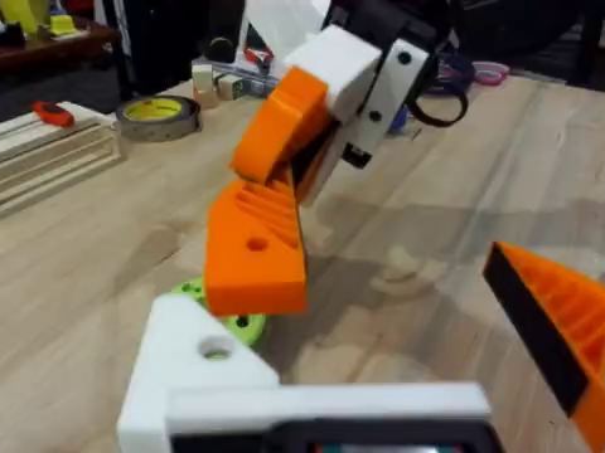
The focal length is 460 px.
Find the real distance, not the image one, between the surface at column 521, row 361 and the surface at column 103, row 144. Roughly 0.504 meters.
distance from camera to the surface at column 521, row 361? Roughly 0.356 meters.
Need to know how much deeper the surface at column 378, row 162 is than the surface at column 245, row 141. Roughly 0.388 meters.
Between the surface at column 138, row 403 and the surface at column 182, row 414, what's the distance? Roughly 0.012 meters.
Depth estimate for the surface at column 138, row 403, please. Roughly 0.094 meters.
